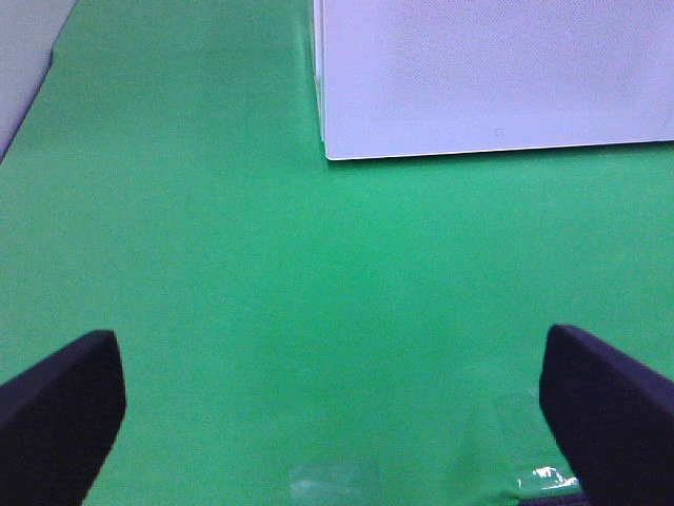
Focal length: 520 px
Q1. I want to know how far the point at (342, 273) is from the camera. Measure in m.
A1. 0.462 m

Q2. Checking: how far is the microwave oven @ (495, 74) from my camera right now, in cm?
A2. 47.8 cm

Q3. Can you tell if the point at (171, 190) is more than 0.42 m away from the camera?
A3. yep

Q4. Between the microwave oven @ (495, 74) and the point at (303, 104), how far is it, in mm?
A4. 233 mm

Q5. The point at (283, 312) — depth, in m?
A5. 0.436 m

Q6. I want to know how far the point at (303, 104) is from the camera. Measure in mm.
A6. 622 mm

